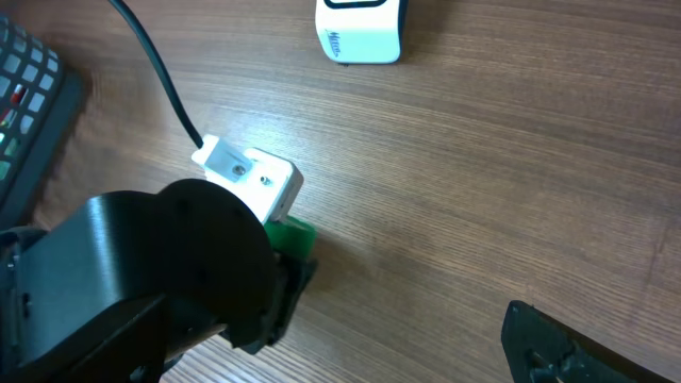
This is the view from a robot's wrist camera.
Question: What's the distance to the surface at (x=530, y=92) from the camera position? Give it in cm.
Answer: 33.6 centimeters.

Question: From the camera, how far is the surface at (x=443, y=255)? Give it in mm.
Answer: Depth: 321 millimeters.

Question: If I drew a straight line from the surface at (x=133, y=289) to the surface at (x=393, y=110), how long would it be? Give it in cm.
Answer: They're about 32.5 centimeters apart.

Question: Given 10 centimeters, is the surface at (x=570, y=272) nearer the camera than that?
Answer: No.

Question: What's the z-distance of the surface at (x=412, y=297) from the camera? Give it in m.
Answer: The camera is 0.319 meters from the surface at (x=412, y=297).

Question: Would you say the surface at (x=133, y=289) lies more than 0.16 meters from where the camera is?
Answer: No.

